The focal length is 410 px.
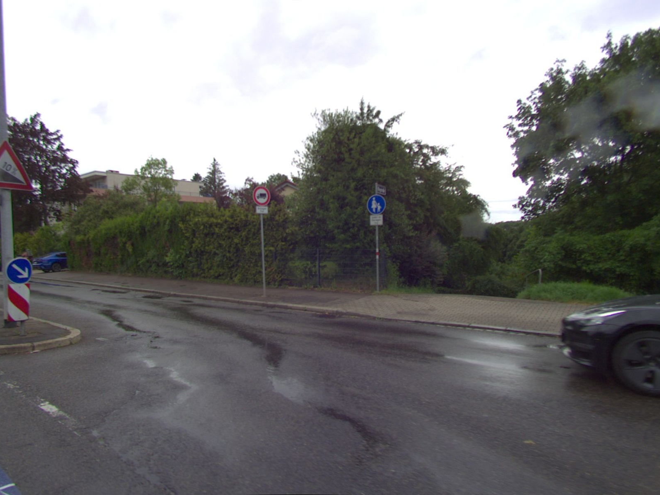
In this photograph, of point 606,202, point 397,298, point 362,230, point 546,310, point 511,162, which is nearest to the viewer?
point 546,310

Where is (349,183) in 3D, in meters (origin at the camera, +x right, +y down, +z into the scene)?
(0.63, -2.06, 13.74)

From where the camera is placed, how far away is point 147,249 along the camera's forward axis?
20.1m

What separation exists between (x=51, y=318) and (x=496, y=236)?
26532mm

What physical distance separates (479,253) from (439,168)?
813cm

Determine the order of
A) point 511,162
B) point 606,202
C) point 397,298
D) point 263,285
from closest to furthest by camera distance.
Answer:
1. point 397,298
2. point 263,285
3. point 606,202
4. point 511,162

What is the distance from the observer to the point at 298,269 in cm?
1442

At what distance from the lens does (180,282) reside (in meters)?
17.5

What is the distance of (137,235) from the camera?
2028cm

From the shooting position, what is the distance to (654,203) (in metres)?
18.9

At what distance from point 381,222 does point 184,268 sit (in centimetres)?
992

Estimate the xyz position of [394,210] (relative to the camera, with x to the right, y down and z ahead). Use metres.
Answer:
(2.27, -1.28, 14.82)

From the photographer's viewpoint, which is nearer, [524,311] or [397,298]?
[524,311]

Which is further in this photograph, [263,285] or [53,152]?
[53,152]

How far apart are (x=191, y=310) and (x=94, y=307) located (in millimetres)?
6616

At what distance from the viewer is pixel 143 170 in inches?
1642

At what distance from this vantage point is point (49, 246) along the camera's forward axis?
34.7 m

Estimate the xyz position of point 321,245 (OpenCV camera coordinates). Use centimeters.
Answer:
(-35, -7, 1605)

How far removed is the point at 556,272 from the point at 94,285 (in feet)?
68.6

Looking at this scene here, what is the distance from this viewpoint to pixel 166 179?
44001mm

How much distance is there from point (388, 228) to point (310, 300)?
4.64m

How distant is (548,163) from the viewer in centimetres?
2137
